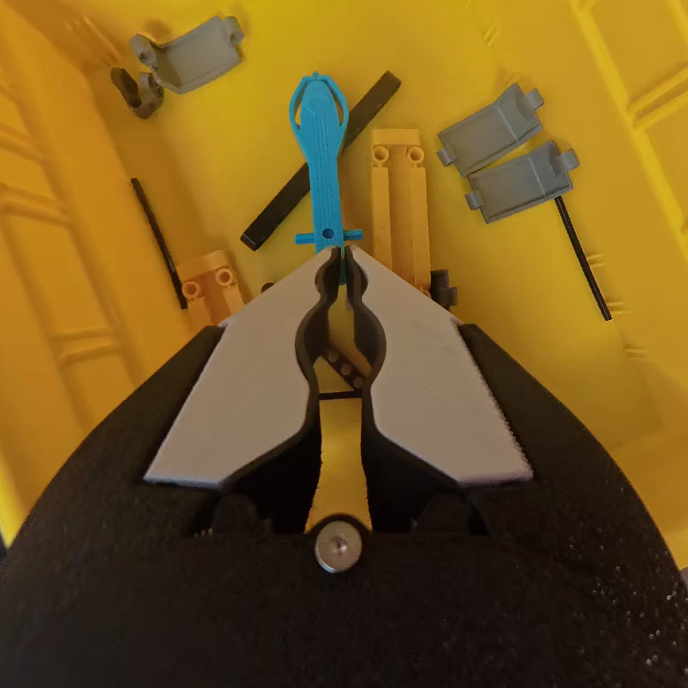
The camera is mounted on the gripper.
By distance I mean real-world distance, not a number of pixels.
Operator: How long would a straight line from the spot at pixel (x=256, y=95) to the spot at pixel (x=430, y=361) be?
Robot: Straight line: 16 centimetres.
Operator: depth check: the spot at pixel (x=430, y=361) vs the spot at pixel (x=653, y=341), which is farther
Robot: The spot at pixel (x=653, y=341) is the farther one.
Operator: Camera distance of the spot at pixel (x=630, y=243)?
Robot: 16 centimetres or so.
